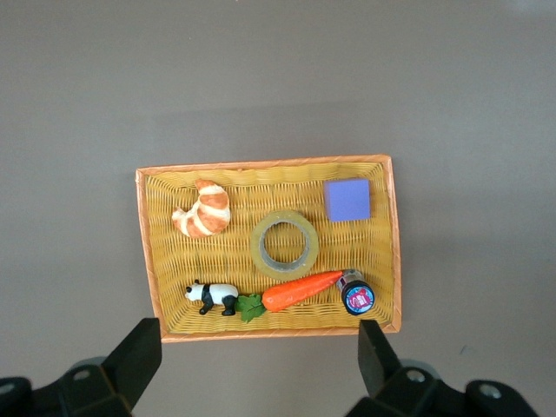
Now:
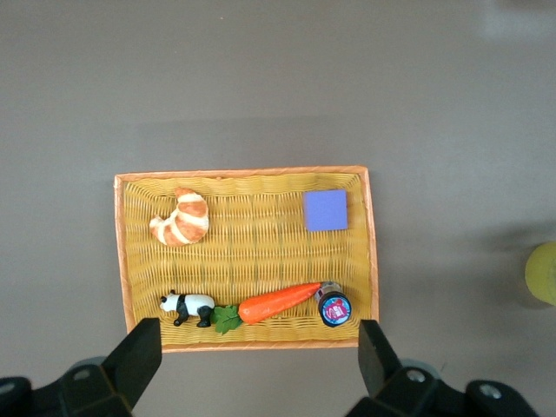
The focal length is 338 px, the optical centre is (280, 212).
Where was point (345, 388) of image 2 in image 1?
hidden
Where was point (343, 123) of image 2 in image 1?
[364, 109]
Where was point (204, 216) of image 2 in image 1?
[226, 208]
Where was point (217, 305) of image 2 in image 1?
[241, 294]
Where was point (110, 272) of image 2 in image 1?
[135, 263]
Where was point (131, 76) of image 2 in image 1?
[146, 66]
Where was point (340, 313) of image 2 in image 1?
[364, 302]
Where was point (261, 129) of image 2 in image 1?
[280, 117]
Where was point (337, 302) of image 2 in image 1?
[360, 292]
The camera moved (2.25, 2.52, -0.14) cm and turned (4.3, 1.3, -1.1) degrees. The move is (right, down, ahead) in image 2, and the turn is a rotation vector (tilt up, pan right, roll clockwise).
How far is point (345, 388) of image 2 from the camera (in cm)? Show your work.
Match in image 1: hidden, so can't triangulate
Depth by eye ≈ 59.1 cm
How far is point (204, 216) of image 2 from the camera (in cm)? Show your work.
Match in image 1: (226, 208)
Lens distortion: small
With the camera's turn undone = (226, 208) rotated by (-4.3, -1.3, 1.1) degrees = (218, 232)
Shift in y = 232 − 216 = 16 px
Pixels from centre = 232 − 212 = 20 px
Depth = (focal length × move down − pixels from centre × move ahead) ÷ shift = (338 × 2.52 − 20 × (-0.14)) ÷ 16 = (851.76 − (-2.8)) ÷ 16 = 854.56 ÷ 16 = 53.4 cm
